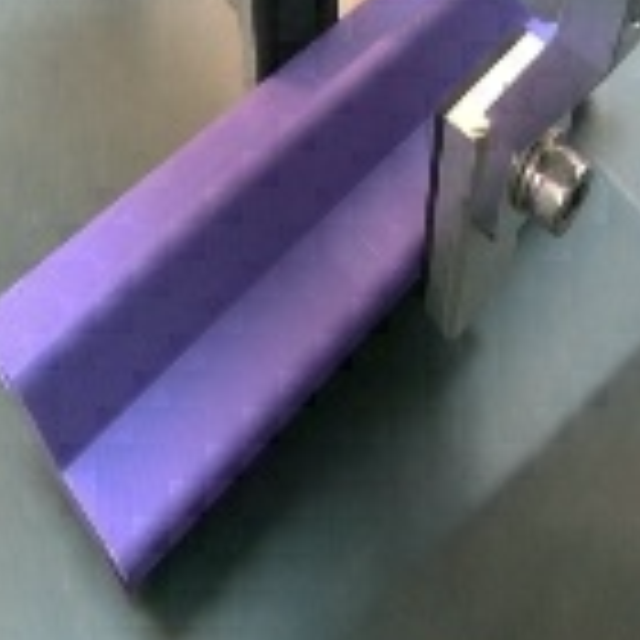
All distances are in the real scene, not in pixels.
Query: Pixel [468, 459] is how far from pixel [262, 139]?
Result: 62 mm
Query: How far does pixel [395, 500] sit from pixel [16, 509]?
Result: 72 mm
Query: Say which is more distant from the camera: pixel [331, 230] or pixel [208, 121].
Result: Pixel [208, 121]
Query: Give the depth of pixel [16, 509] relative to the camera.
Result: 136 mm
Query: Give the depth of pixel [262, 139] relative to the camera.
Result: 132 mm
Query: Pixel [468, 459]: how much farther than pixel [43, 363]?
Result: 30 mm
